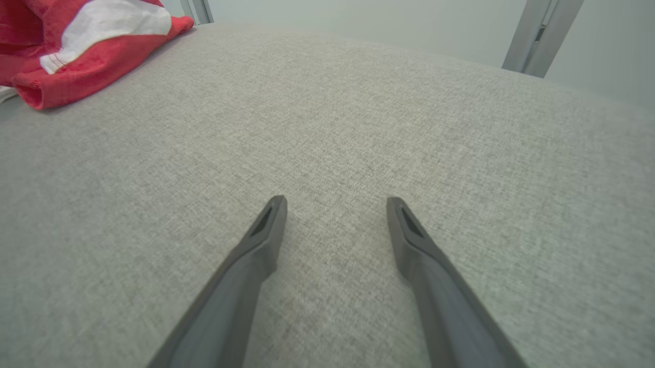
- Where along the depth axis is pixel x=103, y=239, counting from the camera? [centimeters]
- 11 centimeters
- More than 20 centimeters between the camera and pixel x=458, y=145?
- no
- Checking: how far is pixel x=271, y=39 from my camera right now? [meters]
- 0.30 meters
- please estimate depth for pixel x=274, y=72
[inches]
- 9 inches
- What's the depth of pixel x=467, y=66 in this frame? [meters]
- 0.22 meters
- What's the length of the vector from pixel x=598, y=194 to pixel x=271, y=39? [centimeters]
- 32 centimeters
